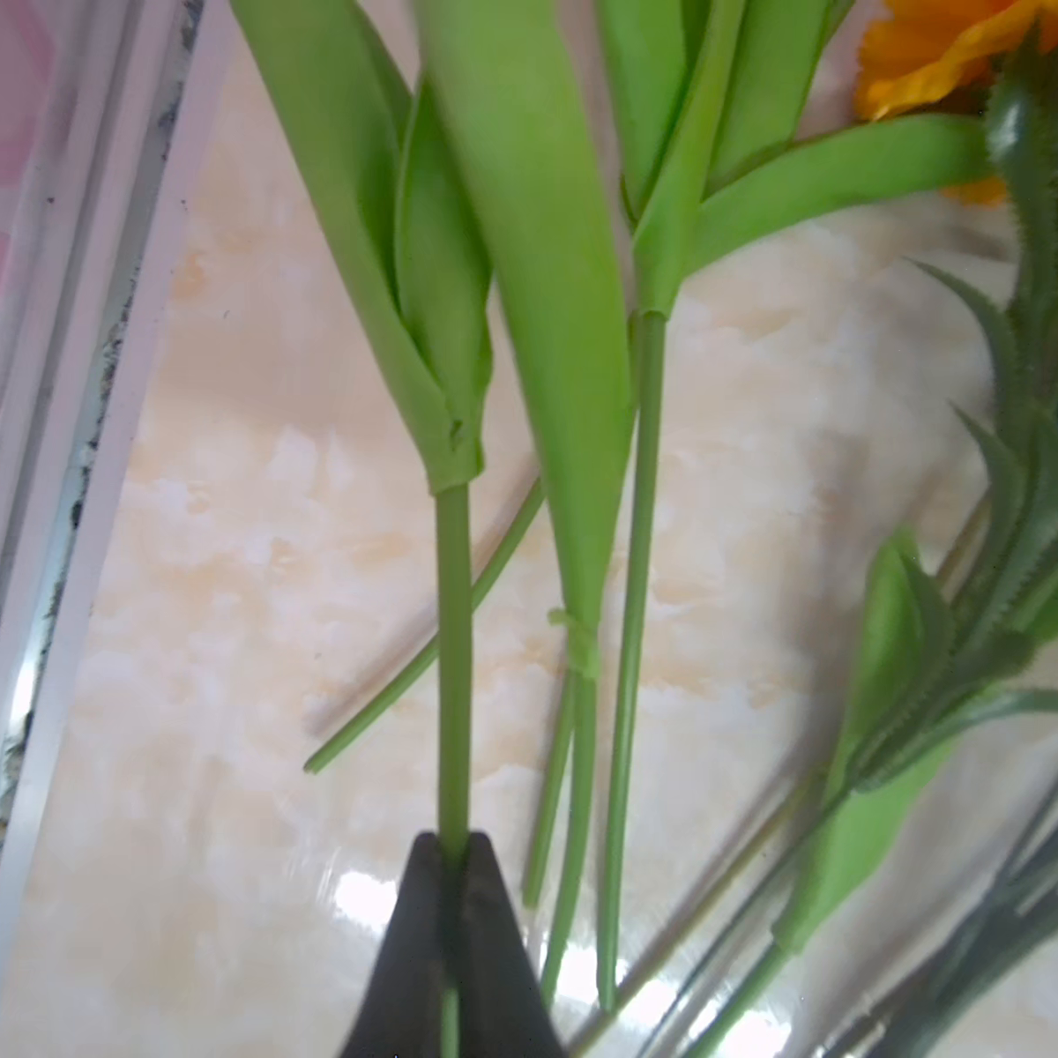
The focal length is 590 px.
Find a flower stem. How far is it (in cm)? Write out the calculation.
Location: (649, 328)
Opposite edges: (608, 1008), (652, 312)
Apparent size = sqrt((652 - 608)**2 + (1008 - 312)**2) = 697 px
Physical size ~ 18.1 cm
Depth = focal length * physical size / apparent size = 590 * 18.1 / 697 = 15.3 cm
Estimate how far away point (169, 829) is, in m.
0.18
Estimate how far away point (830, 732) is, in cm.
16.2
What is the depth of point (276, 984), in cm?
17.9
